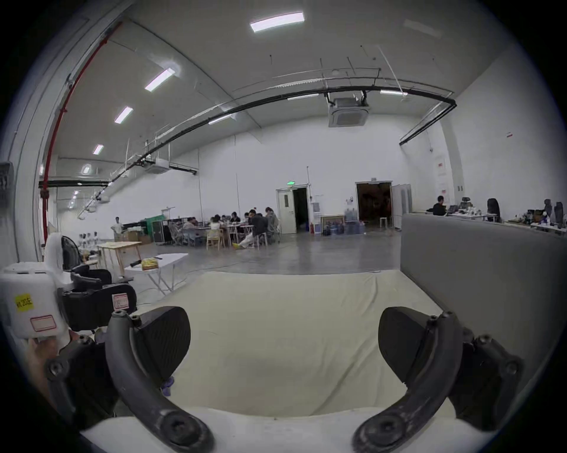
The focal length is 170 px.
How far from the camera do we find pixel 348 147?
6404 millimetres

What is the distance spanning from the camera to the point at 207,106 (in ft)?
15.111

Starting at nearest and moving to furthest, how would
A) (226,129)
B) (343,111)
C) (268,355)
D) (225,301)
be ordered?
(268,355) → (225,301) → (343,111) → (226,129)

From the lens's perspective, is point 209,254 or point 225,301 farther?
point 209,254

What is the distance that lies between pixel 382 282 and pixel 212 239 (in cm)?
542.0

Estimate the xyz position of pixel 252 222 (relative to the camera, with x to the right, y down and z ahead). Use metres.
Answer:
(-0.940, -0.115, 5.099)

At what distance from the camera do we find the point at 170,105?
12.812 feet

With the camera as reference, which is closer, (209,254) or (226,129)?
(209,254)

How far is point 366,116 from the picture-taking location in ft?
10.454

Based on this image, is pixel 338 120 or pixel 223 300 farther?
pixel 338 120

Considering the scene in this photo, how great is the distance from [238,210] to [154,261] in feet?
22.856

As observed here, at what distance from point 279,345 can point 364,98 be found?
4.415 meters

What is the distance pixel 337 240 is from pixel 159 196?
1088.9 cm

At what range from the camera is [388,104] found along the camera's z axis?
15.804ft

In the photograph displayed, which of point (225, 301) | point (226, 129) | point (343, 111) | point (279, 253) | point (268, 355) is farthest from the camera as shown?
point (226, 129)

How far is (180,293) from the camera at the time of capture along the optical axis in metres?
1.183

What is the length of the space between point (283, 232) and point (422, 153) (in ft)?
25.103

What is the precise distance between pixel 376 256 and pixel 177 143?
9.786 metres

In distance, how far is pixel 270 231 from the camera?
5.618m

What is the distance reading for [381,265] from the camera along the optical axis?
275.7 cm

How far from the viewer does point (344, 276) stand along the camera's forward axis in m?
1.336

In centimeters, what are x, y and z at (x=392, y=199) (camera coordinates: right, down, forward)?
(451.3, -113.6, 597.6)

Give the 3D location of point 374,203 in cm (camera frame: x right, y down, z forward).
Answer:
(407.5, -106.0, 682.4)
